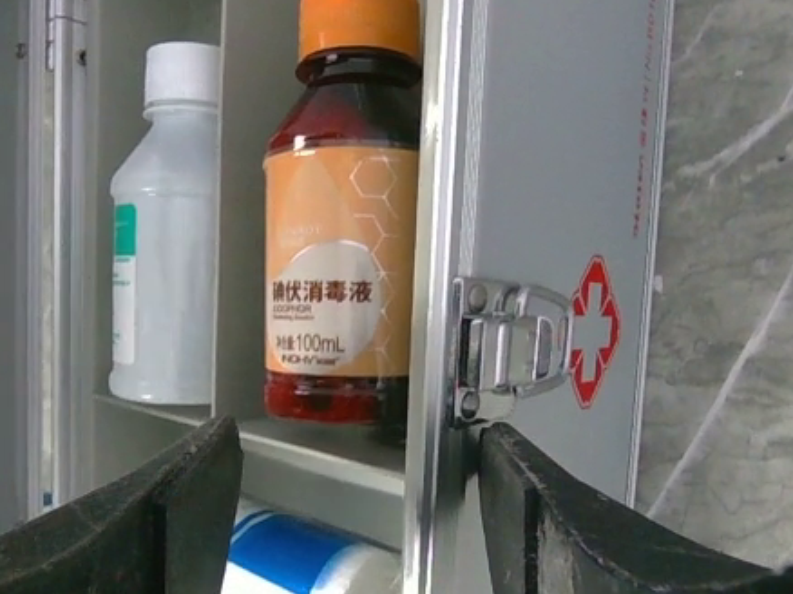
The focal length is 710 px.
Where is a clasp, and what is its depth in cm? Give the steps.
Position in the image: (504, 346)
Edge pixels: (513, 281), (513, 399)
Apparent span = 399 - 281 = 118 px
Physical span ~ 2.4 cm
Depth = focal length * physical span / apparent span = 710 * 2.4 / 118 = 14.4 cm
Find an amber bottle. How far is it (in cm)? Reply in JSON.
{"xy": [343, 227], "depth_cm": 15.1}
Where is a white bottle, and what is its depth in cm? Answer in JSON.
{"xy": [171, 243], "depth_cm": 20.5}
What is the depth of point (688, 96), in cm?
21.8
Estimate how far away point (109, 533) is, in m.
0.09
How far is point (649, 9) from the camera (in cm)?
19.4
